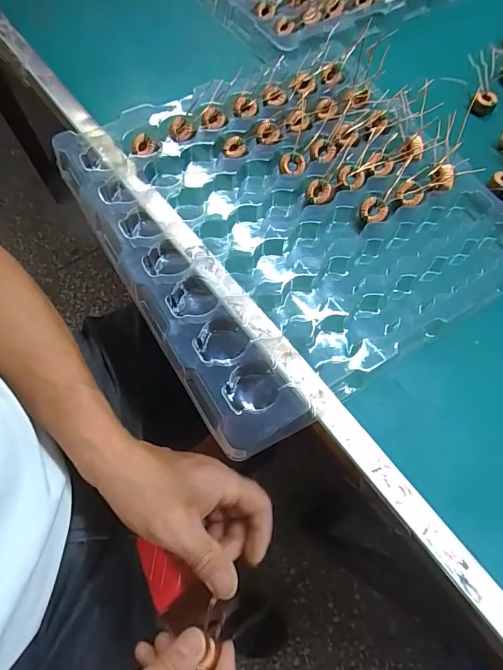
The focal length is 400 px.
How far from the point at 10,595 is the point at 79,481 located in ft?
0.274

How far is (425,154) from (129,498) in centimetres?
35.8

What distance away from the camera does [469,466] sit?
0.259m

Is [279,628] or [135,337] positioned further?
[279,628]

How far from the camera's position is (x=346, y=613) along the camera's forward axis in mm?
815

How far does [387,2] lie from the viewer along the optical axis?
0.434 m

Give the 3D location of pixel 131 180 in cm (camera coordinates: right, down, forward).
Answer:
(-9.9, -12.8, 33.0)

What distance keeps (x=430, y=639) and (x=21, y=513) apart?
86.3cm

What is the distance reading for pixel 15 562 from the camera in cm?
25.8

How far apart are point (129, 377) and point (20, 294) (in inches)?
7.70

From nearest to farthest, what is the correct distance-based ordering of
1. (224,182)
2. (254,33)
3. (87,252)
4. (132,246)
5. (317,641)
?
1. (132,246)
2. (224,182)
3. (254,33)
4. (317,641)
5. (87,252)

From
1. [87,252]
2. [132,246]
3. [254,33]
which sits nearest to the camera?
[132,246]

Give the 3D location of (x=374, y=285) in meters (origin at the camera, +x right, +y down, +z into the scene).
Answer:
(0.088, -0.036, 0.289)

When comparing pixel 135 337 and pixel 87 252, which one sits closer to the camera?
pixel 135 337

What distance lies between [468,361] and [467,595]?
5.69 inches

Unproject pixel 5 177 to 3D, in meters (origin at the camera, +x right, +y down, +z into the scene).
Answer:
(-0.780, -0.502, 1.272)

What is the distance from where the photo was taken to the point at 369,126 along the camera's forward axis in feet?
1.154

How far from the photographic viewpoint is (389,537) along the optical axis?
835mm

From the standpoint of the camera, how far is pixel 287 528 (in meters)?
0.864

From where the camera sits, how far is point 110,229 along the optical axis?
296 millimetres

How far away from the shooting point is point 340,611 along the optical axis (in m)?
0.817

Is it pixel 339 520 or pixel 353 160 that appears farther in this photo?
pixel 339 520

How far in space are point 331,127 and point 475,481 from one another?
11.73 inches
